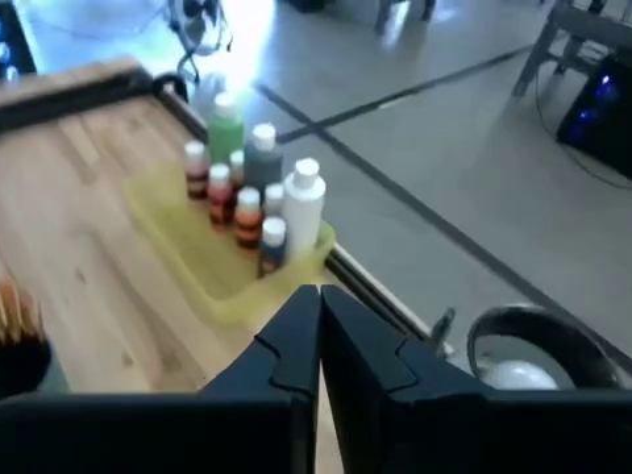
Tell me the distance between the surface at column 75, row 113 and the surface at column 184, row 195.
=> Around 317 millimeters.
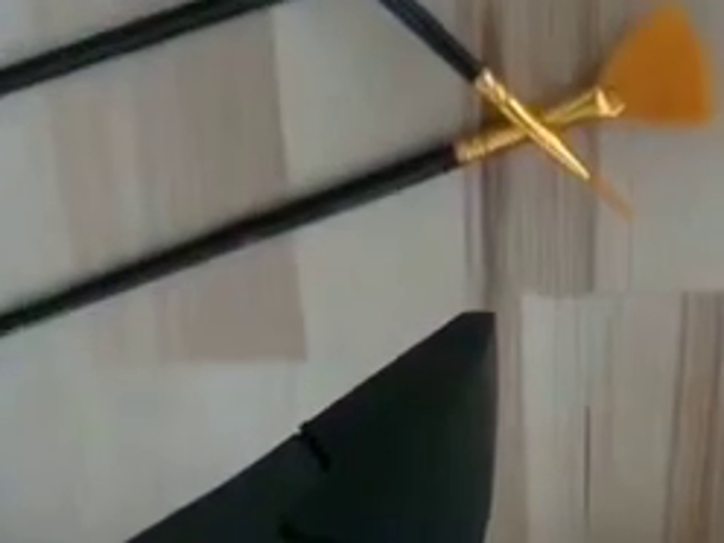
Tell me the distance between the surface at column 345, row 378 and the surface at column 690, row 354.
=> Around 70 millimeters.
